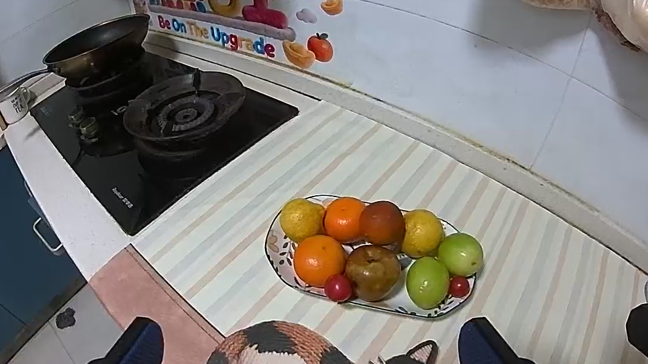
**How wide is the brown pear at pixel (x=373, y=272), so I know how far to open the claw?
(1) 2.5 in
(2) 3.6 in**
(1) 2.5 in

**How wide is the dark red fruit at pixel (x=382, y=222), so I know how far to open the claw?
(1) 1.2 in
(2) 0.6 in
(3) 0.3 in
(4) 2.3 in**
(4) 2.3 in

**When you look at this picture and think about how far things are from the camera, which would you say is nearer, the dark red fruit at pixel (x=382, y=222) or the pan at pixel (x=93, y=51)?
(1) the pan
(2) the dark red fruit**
(2) the dark red fruit

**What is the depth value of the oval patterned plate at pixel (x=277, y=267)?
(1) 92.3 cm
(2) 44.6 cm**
(2) 44.6 cm

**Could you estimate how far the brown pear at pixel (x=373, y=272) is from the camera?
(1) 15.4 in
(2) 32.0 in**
(1) 15.4 in

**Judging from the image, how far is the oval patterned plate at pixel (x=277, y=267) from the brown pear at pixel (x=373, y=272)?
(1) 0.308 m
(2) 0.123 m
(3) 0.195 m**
(2) 0.123 m

